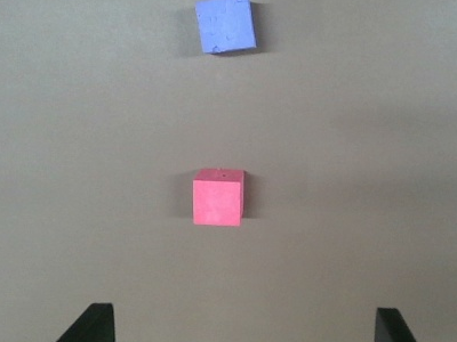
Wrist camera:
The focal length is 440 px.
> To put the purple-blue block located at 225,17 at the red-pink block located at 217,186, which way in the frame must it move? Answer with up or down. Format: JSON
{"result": "down"}
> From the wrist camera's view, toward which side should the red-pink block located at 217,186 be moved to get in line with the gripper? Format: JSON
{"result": "right"}
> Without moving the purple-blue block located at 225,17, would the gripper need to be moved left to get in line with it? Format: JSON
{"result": true}
